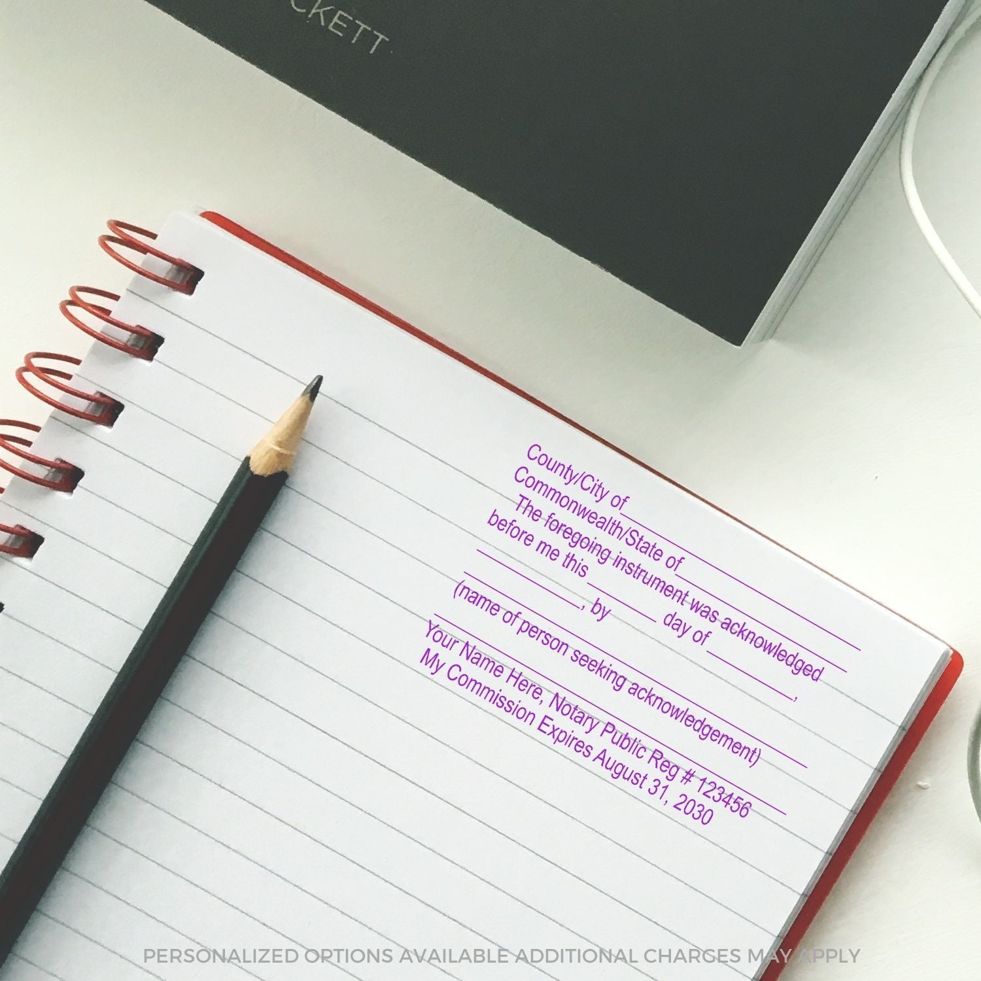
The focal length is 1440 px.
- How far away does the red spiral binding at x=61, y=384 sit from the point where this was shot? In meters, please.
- About 0.225 meters.
